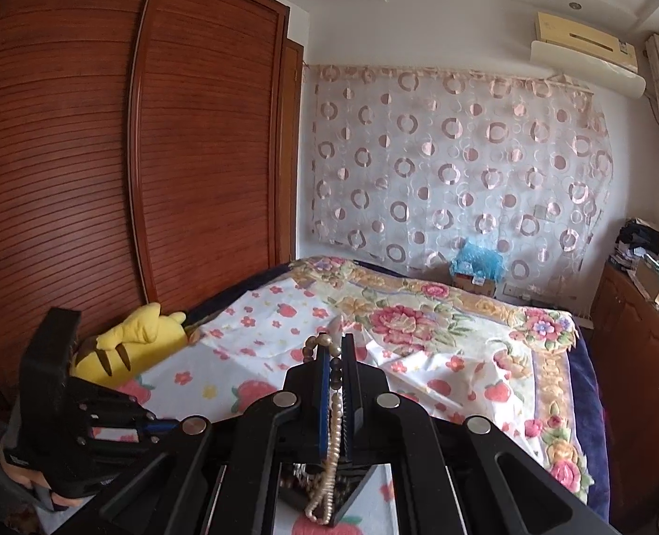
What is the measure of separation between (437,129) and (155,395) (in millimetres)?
2016

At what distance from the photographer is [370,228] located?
85.86 inches

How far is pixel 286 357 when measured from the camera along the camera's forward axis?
0.86 m

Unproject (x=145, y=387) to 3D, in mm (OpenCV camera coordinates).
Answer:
(-321, 207, 398)

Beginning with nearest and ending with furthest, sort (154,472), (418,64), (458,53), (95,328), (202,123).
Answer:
1. (154,472)
2. (95,328)
3. (202,123)
4. (458,53)
5. (418,64)

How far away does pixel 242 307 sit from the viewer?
3.349 feet

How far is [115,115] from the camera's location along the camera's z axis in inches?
24.59

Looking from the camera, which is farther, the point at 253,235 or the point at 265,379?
the point at 253,235

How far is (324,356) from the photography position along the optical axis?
10.2cm

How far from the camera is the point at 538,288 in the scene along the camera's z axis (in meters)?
1.62

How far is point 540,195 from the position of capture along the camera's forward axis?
1.48 metres

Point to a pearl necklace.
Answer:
[333,443]

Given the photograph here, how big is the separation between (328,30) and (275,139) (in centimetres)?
145.7

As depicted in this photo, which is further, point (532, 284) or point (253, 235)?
point (532, 284)

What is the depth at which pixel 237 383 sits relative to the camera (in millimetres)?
444

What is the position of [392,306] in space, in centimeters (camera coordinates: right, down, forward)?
(27.3, 16.8, 123.8)

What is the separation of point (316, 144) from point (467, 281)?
60.00 inches

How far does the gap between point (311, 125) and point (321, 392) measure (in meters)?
2.37
